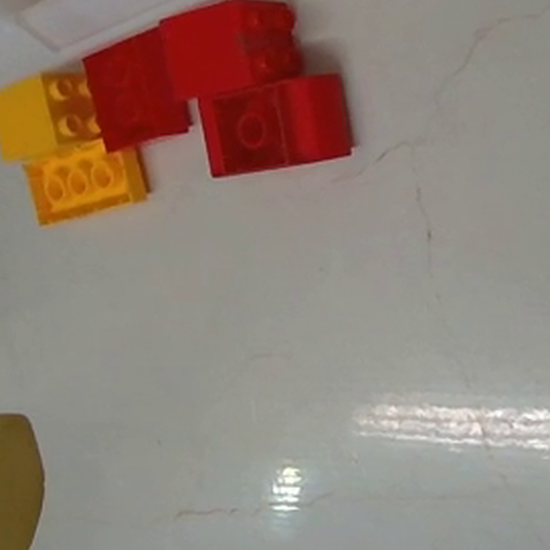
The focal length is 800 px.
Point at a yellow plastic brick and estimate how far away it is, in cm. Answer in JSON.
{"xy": [87, 180], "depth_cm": 35.6}
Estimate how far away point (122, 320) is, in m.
0.38
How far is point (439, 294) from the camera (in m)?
0.30
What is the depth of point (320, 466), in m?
0.33
